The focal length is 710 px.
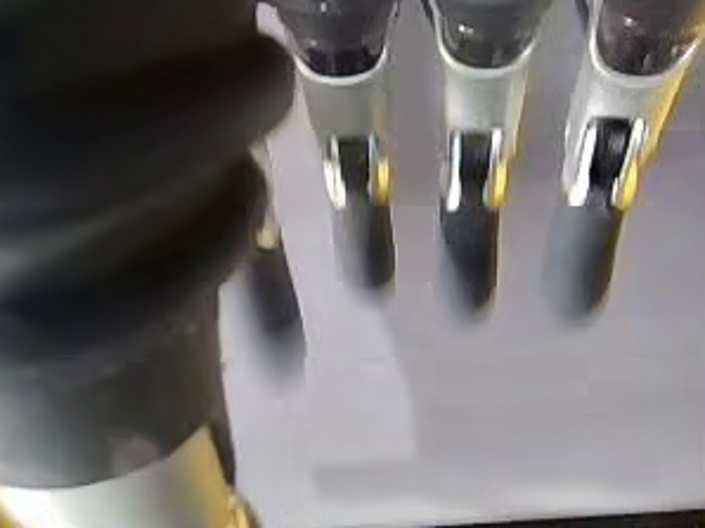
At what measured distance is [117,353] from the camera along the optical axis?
0.069m

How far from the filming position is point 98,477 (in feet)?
0.296

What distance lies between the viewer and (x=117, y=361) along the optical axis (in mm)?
70

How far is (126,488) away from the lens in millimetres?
100

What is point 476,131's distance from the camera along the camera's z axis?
0.181 meters

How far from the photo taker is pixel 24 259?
5.7 centimetres

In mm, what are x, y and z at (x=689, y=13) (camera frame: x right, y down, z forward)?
(46, -34, 99)

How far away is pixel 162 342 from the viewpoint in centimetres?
7.2

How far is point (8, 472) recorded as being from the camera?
0.080m

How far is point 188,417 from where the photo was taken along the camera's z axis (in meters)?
0.096

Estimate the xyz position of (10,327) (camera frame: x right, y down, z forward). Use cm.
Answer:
(-2.7, 0.5, 6.0)

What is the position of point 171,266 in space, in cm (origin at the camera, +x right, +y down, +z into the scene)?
(-1.5, 0.0, 6.3)
